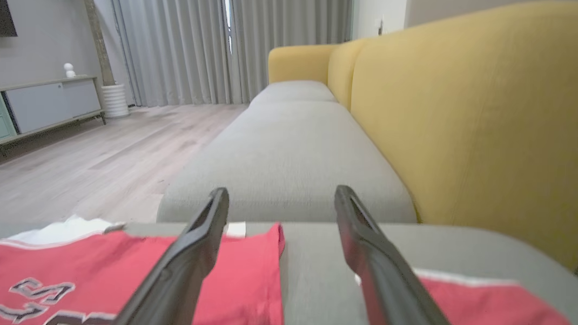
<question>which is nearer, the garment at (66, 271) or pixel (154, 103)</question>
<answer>The nearer one is the garment at (66, 271).</answer>
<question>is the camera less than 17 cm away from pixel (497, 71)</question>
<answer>No</answer>
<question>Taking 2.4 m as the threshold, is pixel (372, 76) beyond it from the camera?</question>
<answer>No</answer>
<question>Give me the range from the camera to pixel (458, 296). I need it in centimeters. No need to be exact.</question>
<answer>Its depth is about 22 cm.</answer>
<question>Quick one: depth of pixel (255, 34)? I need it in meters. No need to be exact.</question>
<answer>Close to 3.33 m.</answer>
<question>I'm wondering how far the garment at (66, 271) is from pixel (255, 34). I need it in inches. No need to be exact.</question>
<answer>Somewhere around 138 in.</answer>
